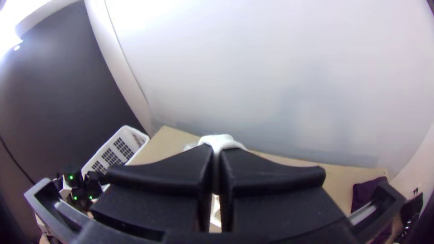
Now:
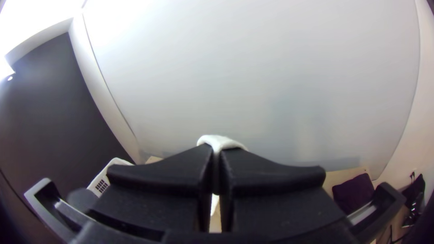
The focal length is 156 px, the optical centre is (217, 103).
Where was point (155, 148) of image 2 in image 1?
[168, 118]
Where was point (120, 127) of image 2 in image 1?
[133, 94]
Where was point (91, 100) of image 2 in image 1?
[104, 66]
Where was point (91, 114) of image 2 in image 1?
[103, 80]
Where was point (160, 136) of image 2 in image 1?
[175, 105]
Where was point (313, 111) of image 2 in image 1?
[347, 98]
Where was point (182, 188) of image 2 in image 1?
on the gripper
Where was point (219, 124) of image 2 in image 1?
[244, 97]
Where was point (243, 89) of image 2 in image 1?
[277, 60]
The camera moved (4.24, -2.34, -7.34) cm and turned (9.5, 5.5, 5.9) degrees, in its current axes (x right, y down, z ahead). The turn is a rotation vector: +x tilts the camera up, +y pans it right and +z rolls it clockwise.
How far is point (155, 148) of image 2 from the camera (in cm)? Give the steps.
Same point in image 1: (168, 118)
Lens distortion: too large to triangulate
Depth ≈ 113.5 cm
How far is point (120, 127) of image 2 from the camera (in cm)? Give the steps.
Same point in image 1: (133, 94)
Lens distortion: too large to triangulate
Depth ≈ 125.5 cm
